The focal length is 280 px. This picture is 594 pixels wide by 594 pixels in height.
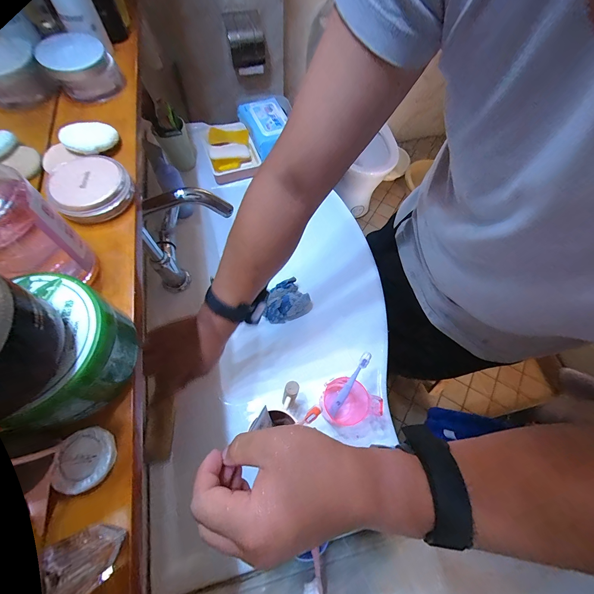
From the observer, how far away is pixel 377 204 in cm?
176.2

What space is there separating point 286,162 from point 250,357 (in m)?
0.45

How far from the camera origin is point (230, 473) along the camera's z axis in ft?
0.78

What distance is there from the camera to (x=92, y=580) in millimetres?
163

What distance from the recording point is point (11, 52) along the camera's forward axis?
355 millimetres

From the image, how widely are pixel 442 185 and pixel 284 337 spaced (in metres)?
0.47

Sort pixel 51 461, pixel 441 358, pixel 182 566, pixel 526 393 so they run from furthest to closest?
pixel 526 393
pixel 441 358
pixel 182 566
pixel 51 461

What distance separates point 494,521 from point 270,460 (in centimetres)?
15.1

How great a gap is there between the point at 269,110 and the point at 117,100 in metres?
0.46

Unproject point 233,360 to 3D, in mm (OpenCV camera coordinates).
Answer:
(-146, 146, 636)

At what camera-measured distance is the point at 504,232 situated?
25.4 cm

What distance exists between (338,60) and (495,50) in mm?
119

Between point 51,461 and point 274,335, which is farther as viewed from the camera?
point 274,335

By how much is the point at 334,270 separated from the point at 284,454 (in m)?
0.56

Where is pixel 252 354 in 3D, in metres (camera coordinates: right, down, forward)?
(-0.105, 0.136, 0.654)

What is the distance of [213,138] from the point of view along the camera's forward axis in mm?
752

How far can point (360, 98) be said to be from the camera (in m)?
0.26

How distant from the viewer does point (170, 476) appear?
1.474ft

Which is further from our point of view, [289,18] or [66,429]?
[289,18]

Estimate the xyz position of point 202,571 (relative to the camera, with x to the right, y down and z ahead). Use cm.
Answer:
(-13.9, 40.4, 40.9)

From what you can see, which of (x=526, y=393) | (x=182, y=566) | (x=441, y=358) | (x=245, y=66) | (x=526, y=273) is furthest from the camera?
(x=526, y=393)

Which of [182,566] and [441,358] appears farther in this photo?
[441,358]

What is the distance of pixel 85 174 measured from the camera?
0.907 ft
